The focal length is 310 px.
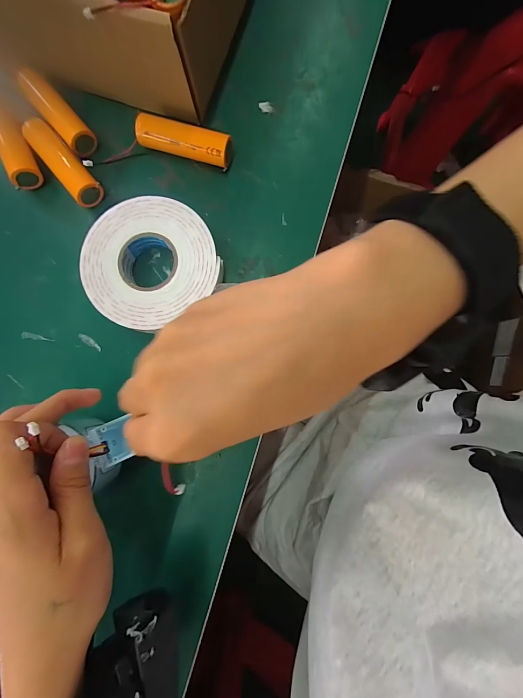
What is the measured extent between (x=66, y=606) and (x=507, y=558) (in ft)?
0.627

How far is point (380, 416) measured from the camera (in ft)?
1.140

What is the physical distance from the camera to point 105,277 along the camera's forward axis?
224 mm

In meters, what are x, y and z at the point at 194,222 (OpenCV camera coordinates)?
(-0.049, -0.092, 0.226)

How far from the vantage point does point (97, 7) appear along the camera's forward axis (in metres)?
0.180

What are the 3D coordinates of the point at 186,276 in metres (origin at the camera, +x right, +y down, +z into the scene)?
(-0.054, -0.052, 0.222)

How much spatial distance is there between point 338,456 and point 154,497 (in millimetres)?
189

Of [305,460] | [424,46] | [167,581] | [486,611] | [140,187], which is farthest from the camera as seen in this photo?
[424,46]

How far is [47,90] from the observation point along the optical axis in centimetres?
24.1

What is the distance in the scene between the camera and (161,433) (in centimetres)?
9.6

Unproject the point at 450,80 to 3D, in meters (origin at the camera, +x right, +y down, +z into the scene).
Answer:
(0.351, -0.499, 0.575)

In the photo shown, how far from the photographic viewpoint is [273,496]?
0.378m

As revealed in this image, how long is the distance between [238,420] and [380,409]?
0.294 meters

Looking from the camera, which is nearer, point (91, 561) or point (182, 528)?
point (91, 561)

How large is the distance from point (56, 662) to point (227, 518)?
0.112 meters

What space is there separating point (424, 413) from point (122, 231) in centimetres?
27.7

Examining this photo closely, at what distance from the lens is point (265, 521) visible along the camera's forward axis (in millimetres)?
372

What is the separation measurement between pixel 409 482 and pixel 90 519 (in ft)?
0.558

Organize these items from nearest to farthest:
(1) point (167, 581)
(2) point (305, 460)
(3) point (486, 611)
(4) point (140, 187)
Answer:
(3) point (486, 611), (1) point (167, 581), (4) point (140, 187), (2) point (305, 460)

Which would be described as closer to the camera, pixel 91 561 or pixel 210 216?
pixel 91 561

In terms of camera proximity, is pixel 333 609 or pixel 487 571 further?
pixel 333 609

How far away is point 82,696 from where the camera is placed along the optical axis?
15.8cm

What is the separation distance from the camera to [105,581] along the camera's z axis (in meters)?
0.154
